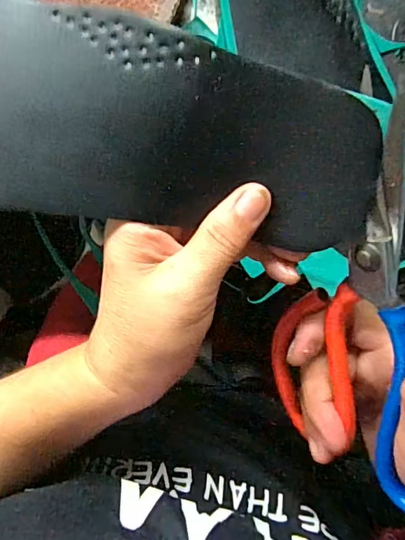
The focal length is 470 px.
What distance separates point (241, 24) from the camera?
0.296 metres

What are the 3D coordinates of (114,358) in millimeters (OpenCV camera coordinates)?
(-41, 41, 212)

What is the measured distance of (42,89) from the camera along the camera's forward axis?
19.8cm

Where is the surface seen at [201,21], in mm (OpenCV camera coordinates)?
(-1, -161, 302)

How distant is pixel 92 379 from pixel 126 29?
157 millimetres

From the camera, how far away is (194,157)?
205mm

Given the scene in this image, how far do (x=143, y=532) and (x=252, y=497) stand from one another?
0.287 ft

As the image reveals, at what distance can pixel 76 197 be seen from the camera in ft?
0.673

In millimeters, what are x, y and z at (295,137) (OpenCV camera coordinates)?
(38, -55, 198)

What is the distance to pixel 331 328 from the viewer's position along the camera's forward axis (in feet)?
0.761

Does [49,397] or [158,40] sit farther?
[49,397]

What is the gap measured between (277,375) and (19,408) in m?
0.144

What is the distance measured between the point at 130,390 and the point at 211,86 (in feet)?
0.459

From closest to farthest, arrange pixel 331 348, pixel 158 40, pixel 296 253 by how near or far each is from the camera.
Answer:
pixel 158 40, pixel 296 253, pixel 331 348

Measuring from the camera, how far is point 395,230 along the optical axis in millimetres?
192

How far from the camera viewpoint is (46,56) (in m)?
0.196

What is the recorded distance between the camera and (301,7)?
30.9cm

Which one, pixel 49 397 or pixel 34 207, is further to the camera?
pixel 49 397

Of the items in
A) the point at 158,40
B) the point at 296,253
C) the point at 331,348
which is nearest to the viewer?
the point at 158,40

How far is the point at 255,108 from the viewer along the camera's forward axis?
19.7 centimetres

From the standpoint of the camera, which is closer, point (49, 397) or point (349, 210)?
point (349, 210)

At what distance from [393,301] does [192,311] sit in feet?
0.268

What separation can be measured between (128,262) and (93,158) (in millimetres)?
49
